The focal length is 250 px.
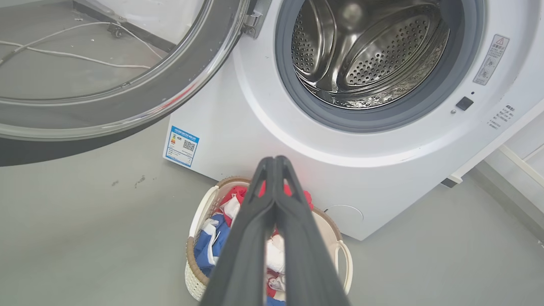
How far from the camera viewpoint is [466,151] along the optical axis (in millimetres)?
473

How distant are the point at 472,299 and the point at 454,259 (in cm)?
13.4

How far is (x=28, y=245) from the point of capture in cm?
44.8

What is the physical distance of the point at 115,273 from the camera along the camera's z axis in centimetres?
46.9

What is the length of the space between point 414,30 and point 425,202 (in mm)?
729

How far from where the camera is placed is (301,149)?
1.814 ft

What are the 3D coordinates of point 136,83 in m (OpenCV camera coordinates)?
(-0.167, -0.086, 0.308)

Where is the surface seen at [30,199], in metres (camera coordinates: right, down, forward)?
(-0.485, 0.093, 0.501)

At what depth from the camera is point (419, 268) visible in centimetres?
77.0

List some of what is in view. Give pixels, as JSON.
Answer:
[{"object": "white cable", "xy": [66, 55]}]

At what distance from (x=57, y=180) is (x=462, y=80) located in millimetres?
839

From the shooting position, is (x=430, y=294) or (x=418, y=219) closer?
(x=430, y=294)

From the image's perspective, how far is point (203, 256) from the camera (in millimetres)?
426

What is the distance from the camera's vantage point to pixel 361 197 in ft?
1.98

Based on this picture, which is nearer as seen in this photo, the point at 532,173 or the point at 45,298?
the point at 45,298

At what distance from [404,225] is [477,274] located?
0.32 metres

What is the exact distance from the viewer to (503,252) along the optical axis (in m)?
1.02
